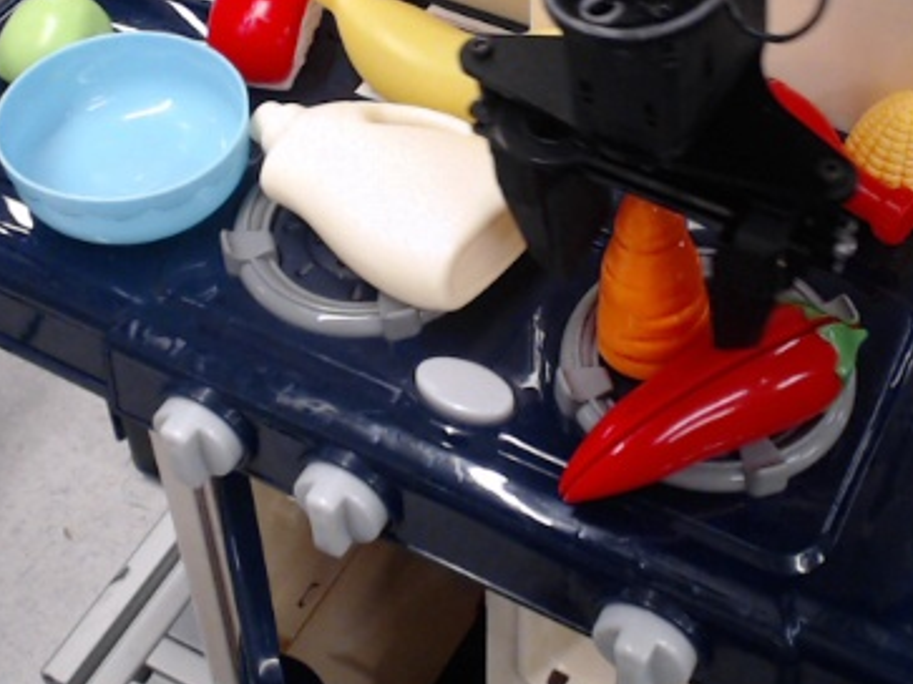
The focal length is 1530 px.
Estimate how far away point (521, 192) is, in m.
0.379
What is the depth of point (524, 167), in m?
0.370
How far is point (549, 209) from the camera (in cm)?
38.6
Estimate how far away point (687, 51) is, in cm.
32.2
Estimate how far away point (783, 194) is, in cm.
34.6
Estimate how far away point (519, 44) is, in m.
0.371
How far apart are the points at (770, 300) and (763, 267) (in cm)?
1.4
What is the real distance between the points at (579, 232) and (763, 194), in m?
0.075
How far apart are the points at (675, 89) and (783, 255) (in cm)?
5.1
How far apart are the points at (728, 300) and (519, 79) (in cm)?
7.3
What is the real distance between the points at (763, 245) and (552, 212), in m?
0.065
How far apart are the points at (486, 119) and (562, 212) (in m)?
0.032
